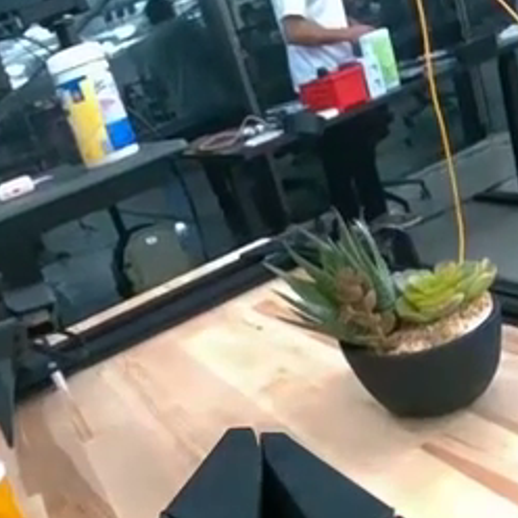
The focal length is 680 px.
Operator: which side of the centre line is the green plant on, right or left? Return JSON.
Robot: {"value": "right"}
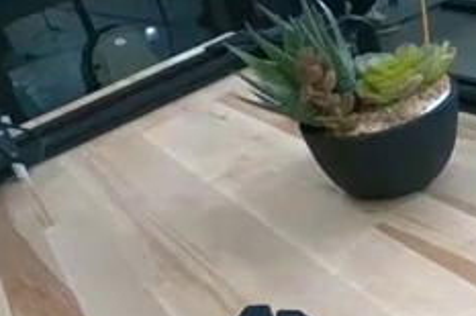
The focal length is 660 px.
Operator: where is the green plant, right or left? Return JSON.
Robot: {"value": "right"}
